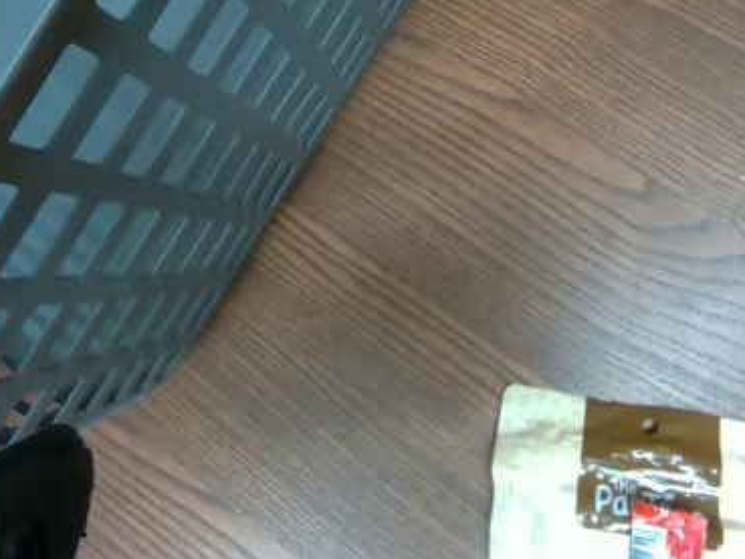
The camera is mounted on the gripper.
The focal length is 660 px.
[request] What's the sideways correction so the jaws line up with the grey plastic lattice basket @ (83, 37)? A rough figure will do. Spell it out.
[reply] left: eight centimetres
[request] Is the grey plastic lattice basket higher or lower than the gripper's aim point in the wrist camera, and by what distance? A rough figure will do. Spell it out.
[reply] up: five centimetres
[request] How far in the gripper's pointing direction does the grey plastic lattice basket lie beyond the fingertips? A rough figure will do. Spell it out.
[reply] eight centimetres
